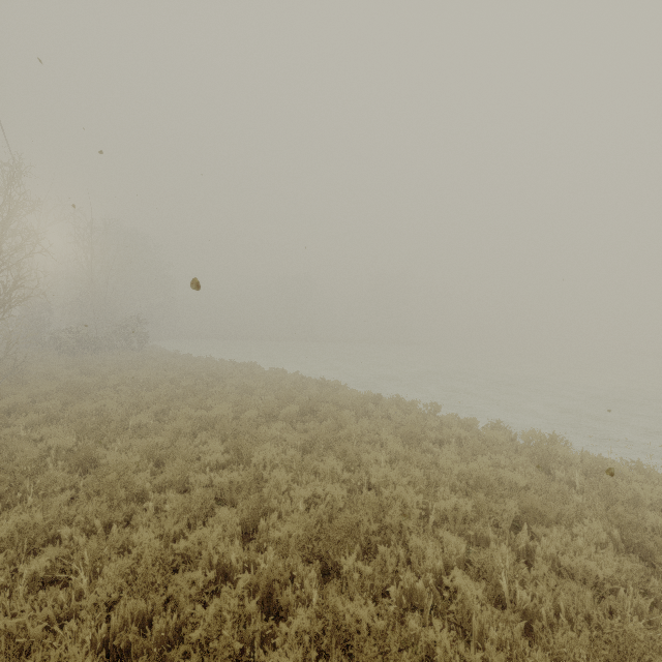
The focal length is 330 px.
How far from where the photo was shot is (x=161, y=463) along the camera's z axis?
7.12 meters

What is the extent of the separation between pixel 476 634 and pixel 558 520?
304 cm

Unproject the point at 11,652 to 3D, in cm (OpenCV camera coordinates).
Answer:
(-271, 273, 281)

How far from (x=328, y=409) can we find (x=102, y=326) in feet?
93.9

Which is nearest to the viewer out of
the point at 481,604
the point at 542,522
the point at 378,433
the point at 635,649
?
the point at 635,649

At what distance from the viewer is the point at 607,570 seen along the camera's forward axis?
12.7 feet

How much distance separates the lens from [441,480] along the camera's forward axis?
20.6ft

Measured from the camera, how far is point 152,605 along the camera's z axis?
11.1ft

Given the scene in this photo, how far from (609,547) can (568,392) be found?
16.9 metres

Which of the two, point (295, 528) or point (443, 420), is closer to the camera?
point (295, 528)

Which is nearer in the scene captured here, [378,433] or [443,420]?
[378,433]

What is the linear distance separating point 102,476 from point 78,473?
28.1 inches

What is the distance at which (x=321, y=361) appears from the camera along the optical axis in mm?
32625

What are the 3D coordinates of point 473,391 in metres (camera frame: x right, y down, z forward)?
(7.73, 3.29, 17.98)

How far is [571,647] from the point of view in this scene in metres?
3.06

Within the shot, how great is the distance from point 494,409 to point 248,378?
11686mm

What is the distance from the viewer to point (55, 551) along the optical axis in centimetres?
410

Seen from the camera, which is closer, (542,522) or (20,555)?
(20,555)

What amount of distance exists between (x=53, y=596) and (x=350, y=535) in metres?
3.37

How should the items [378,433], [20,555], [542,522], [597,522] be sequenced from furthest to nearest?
[378,433] → [542,522] → [597,522] → [20,555]

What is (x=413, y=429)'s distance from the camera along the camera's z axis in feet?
28.0

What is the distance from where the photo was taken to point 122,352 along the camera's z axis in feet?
85.1

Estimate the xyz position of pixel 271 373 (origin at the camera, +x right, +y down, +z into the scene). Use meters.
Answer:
(-3.30, 2.38, 18.36)
